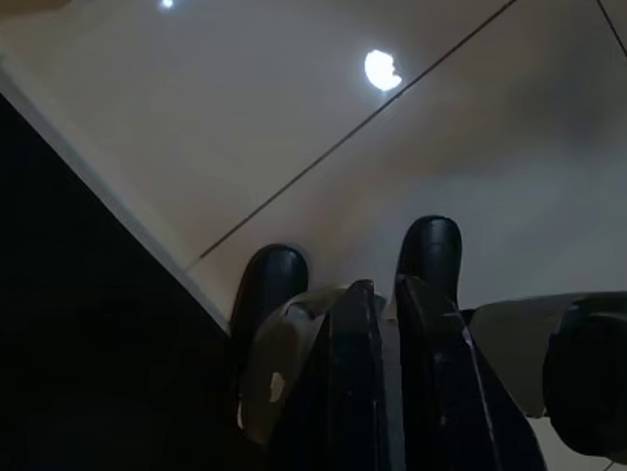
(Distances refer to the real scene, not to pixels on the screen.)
- how far is it the spot at pixel (292,241) to the spot at pixel (425,118)
No need to be exact. Say it as you would aloud.
- Twenty centimetres.
- For the spot at pixel (17,48) and the spot at pixel (446,63), which is farther from the camera?
- The spot at pixel (446,63).
- Depth ordering question: the spot at pixel (151,272) in front of the spot at pixel (597,322) relative to the camera?
- Nope.
- How much distance separates the camera from the spot at pixel (131,267)? No need to be exact. Say it as you would aloud.
- Sixty-one centimetres.
- How far are the spot at pixel (17,48) and the spot at pixel (131,267) from each other? No need to be exact. Say it as you would aloud.
- Twenty-two centimetres.
